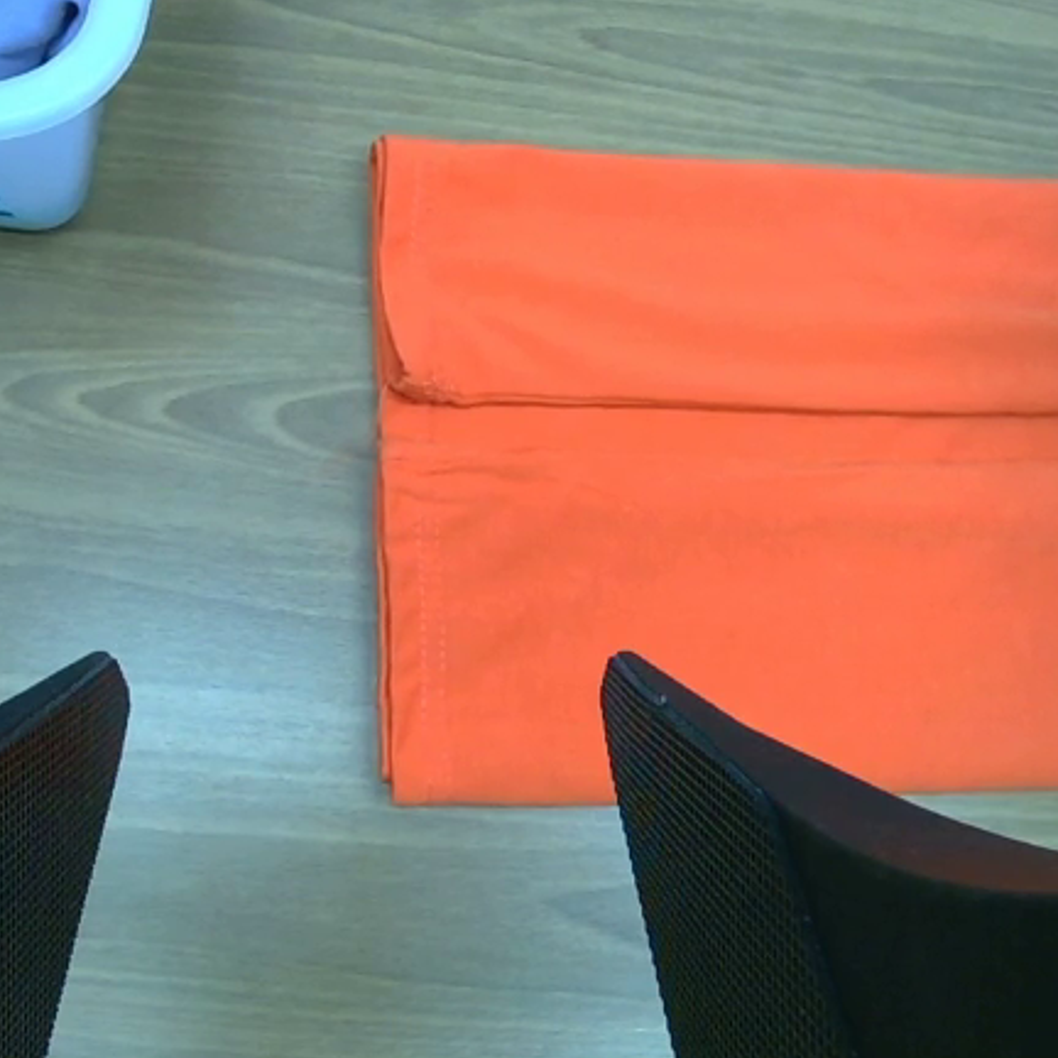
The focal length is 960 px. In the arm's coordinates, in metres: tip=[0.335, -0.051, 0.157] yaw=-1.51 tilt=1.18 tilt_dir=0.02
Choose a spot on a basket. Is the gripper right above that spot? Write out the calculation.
Basket: pixel (30, 131)
Going straight down, the gripper lands at: (327, 751)
Error right in the image ≈ -0.074 m
Error up in the image ≈ 0.131 m
Image right, in the arm's axes = (cos(yaw), sin(yaw)) = (cos(-1.51), sin(-1.51)) = (0.061, -0.998)
Image up, in the arm's axes = (-sin(yaw), cos(yaw)) = (0.998, 0.061)
Move = error right × image right + error up × image up = -0.074 × (0.061, -0.998) + 0.131 × (0.998, 0.061) = (0.126, 0.082) m
Goal = tip + move = (0.335, -0.051) + (0.126, 0.082) = (0.461, 0.031) m
Distance to move = √(0.126² + 0.082²) = 0.150 m
Lined up (within 0.02 m)? 0.150 ≥ 0.02, so no
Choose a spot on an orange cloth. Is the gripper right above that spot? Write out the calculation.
Orange cloth: pixel (814, 437)
Going straight down, the gripper lands at: (327, 751)
Error right in the image ≈ 0.168 m
Error up in the image ≈ 0.108 m
Image right, in the arm's axes = (cos(yaw), sin(yaw)) = (cos(-1.51), sin(-1.51)) = (0.061, -0.998)
Image up, in the arm's axes = (-sin(yaw), cos(yaw)) = (0.998, 0.061)
Move = error right × image right + error up × image up = 0.168 × (0.061, -0.998) + 0.108 × (0.998, 0.061) = (0.118, -0.161) m
Goal = tip + move = (0.335, -0.051) + (0.118, -0.161) = (0.453, -0.212) m
Distance to move = √(0.118² + (-0.161)²) = 0.200 m
Lined up (within 0.02 m)? 0.200 ≥ 0.02, so no
